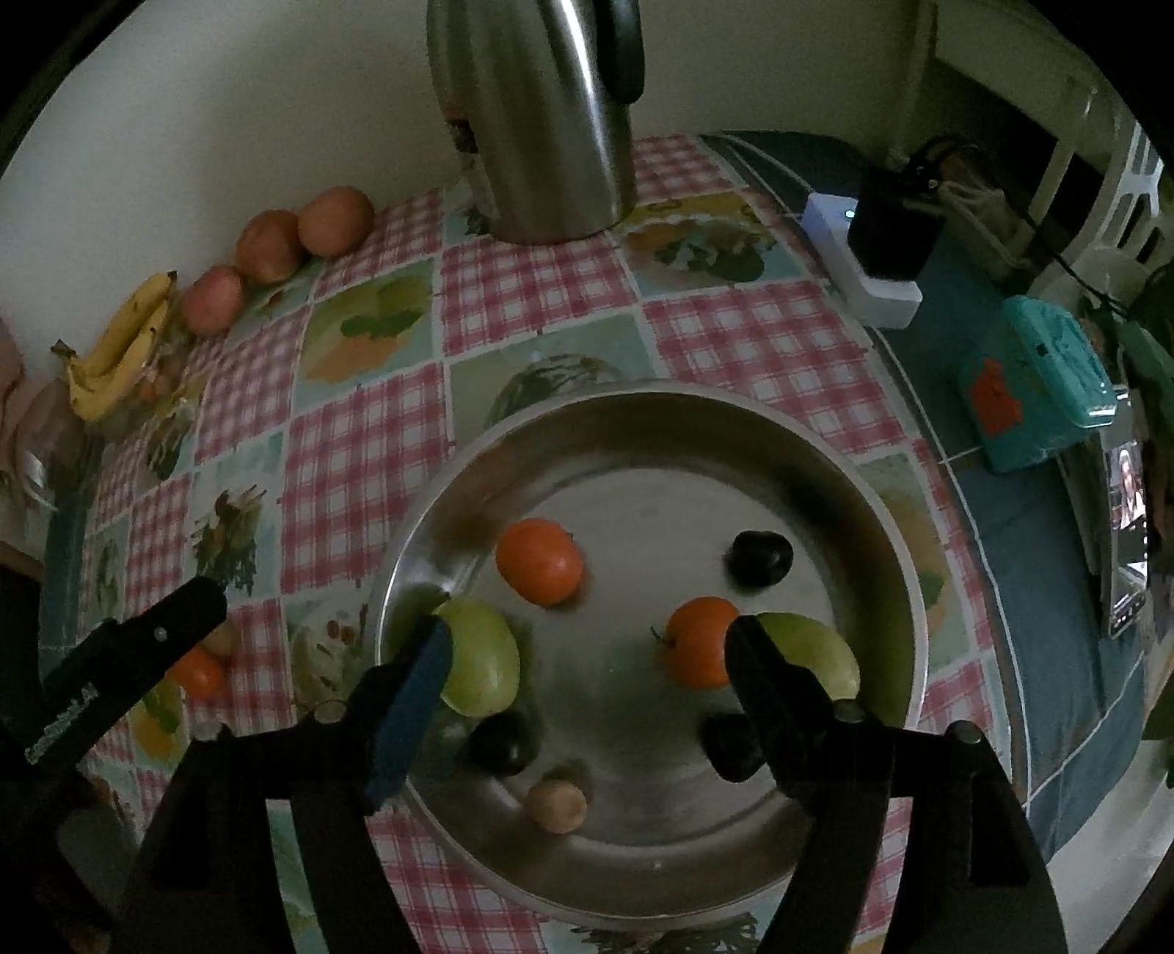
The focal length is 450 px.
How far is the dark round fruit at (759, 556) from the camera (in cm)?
18.6
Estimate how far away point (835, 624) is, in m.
0.175
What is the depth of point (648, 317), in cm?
24.9
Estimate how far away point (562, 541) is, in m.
0.181
